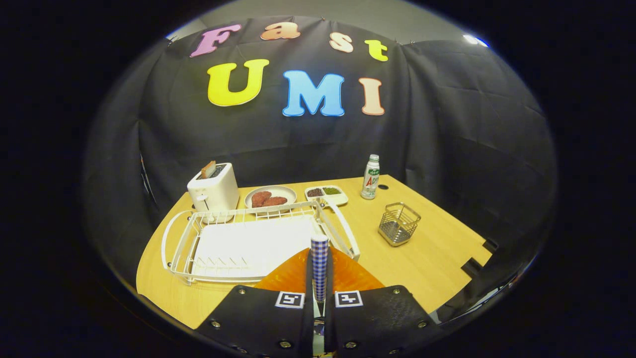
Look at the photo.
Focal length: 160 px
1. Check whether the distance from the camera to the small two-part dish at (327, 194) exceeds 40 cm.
yes
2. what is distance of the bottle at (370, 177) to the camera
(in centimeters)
Roughly 61 cm from the viewpoint.
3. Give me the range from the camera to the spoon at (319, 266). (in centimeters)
I'd say 10 cm.
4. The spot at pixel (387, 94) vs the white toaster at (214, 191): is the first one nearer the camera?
no
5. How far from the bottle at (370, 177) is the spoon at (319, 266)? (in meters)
I get 0.56 m.
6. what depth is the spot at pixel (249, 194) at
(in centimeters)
Roughly 59 cm.
